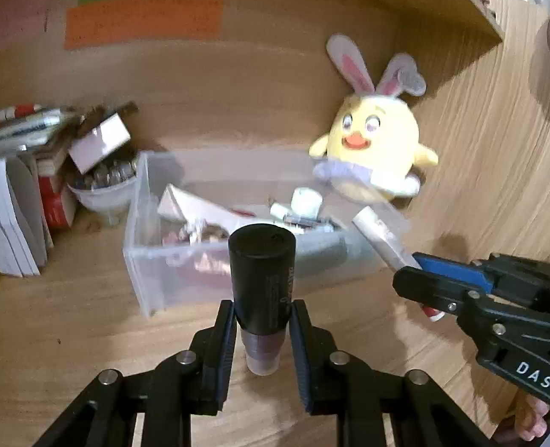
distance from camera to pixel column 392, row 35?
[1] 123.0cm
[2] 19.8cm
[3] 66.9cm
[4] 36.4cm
[4] 36.4cm
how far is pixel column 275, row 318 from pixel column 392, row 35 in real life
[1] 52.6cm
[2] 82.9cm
[1] 52.6cm
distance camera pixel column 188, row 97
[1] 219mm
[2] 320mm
[2] 320mm
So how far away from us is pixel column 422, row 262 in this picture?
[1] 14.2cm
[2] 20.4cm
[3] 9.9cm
[1] 14.2cm
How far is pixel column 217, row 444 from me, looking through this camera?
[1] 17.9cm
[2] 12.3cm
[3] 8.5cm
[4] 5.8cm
[2] 12.3cm
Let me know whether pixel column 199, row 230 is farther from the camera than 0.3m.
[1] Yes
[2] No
[2] No
